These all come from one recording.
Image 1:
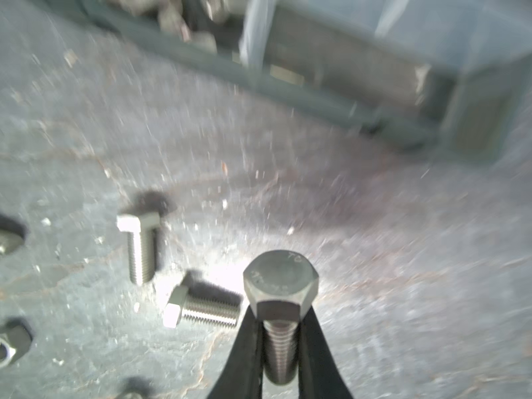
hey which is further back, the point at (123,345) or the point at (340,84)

The point at (123,345).

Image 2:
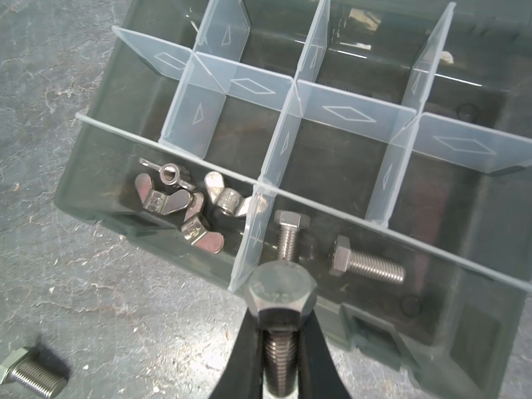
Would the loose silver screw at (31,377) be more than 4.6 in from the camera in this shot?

Yes.

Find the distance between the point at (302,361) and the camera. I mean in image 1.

Around 2.5 in.

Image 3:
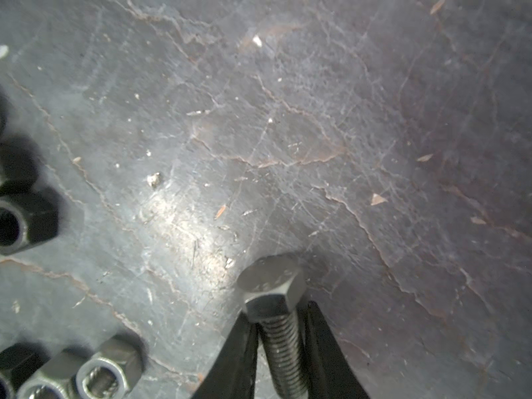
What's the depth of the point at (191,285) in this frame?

Around 4.1 in.

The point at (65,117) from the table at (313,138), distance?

Around 4.1 in.

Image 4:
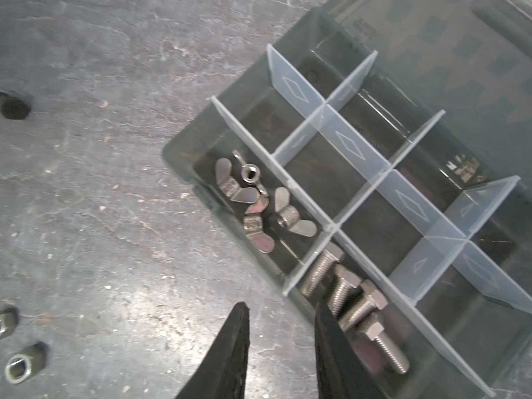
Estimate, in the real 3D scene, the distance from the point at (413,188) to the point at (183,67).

Around 10.6 in.

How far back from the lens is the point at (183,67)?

Around 10.4 in.

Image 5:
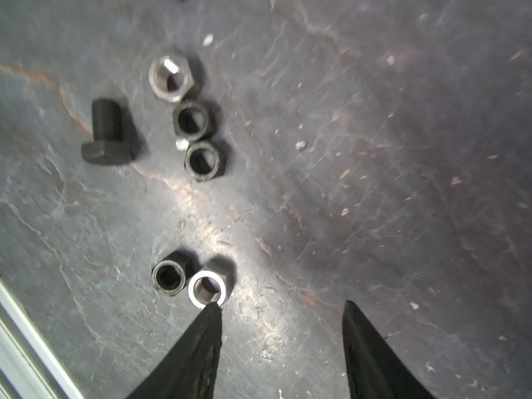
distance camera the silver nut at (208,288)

Around 5.9 in.

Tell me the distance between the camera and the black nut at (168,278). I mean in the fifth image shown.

Around 5.8 in.

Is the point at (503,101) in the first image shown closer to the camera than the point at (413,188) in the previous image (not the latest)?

Yes.

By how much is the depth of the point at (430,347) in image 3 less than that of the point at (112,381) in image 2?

4.6 in.

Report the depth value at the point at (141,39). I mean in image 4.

Around 10.9 in.

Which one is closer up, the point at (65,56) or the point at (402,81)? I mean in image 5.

The point at (402,81).

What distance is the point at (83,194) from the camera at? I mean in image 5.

Around 6.0 in.

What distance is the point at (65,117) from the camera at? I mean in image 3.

Around 3.9 in.

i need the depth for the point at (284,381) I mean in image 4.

Around 8.3 in.

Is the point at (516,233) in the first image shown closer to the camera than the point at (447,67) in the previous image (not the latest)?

Yes.

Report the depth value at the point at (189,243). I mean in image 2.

Around 7.2 in.

